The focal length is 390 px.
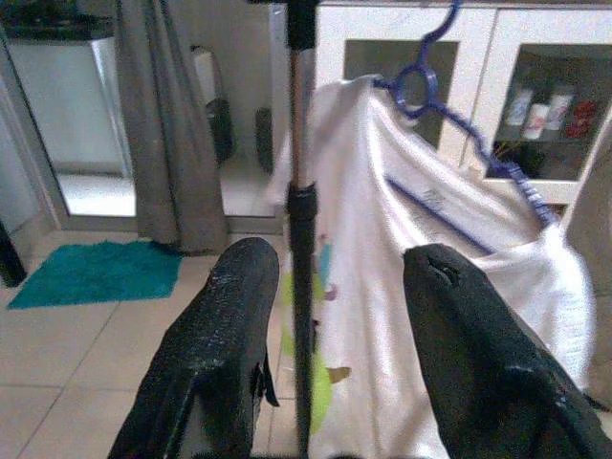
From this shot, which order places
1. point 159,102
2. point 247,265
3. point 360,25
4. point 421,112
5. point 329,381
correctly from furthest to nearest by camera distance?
1. point 159,102
2. point 360,25
3. point 329,381
4. point 421,112
5. point 247,265

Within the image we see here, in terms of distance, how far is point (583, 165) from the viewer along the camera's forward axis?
3.005ft

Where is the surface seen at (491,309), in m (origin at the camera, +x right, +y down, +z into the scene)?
(0.032, 0.014, 0.069)

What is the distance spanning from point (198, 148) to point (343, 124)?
2.870 ft

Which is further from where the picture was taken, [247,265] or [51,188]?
[51,188]

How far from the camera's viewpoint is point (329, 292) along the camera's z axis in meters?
0.474

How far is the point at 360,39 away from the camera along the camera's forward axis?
0.780m

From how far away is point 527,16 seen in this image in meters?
0.766

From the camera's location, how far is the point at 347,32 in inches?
30.12

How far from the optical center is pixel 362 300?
0.428 meters

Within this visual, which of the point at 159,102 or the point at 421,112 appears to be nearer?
the point at 421,112

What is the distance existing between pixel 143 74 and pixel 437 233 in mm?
944

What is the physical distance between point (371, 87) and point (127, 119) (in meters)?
0.930

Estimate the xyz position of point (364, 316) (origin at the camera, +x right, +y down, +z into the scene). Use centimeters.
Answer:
(6.1, 9.8, 43.3)

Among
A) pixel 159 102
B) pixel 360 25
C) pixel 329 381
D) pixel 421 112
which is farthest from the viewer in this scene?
pixel 159 102

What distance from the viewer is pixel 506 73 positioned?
81.5 centimetres

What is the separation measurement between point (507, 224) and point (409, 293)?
0.767ft

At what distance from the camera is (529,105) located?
3.004 ft

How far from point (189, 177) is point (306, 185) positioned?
93.1cm

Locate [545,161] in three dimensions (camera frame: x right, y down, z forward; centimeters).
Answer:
(57.6, -16.7, 94.6)

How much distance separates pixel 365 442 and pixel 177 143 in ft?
3.036

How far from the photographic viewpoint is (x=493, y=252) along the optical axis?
30.3 centimetres

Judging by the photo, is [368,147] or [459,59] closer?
[368,147]
